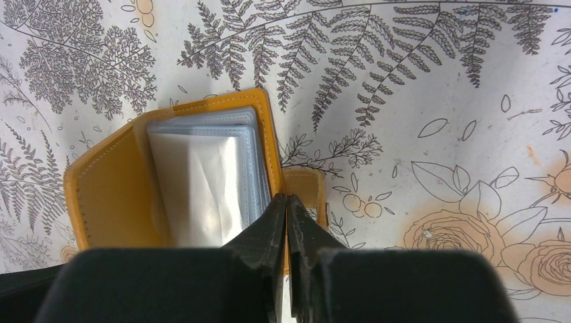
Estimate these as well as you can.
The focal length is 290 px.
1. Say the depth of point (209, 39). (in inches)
around 5.7 in
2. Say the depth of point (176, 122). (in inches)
around 6.2 in
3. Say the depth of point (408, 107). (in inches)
around 4.8 in
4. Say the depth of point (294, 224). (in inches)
around 3.9 in
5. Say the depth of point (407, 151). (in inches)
around 5.0 in
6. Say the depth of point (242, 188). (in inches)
around 6.1 in
